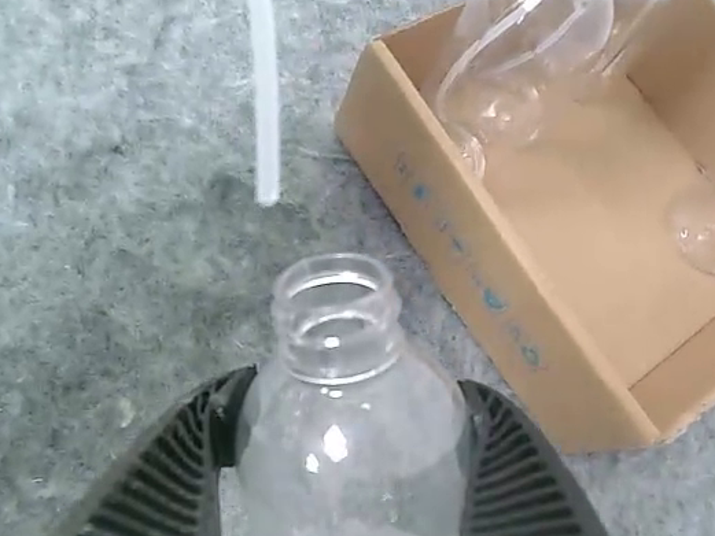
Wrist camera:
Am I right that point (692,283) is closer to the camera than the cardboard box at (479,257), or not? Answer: nope
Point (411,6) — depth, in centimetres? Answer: roughly 29.5 centimetres
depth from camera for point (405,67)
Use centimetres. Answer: roughly 22.7 centimetres
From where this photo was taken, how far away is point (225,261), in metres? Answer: roughly 0.227 metres
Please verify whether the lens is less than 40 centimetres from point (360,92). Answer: yep
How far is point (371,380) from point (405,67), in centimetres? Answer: roughly 14.9 centimetres
